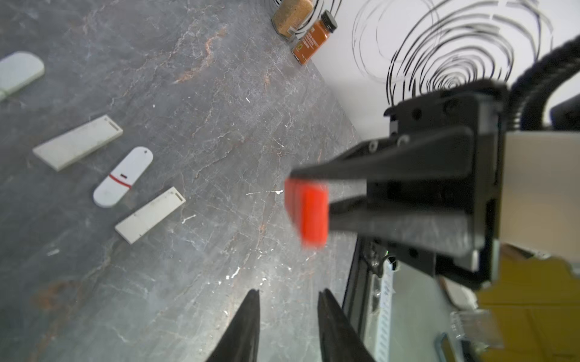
### Tell me by how much the surface at (258, 149) is farther from the camera than the surface at (262, 262).
63 millimeters

### distance camera the surface at (147, 29)
251 millimeters

### Let me know the depth of the surface at (301, 74).
499 millimeters

### ok so the surface at (475, 316) and the surface at (333, 220), which one is further away from the camera in this shot
the surface at (475, 316)

### Give the depth of the surface at (435, 346) relative to the camera.
474 millimeters

### Calculate the distance from the surface at (475, 316) to the surface at (262, 262).
709 millimeters

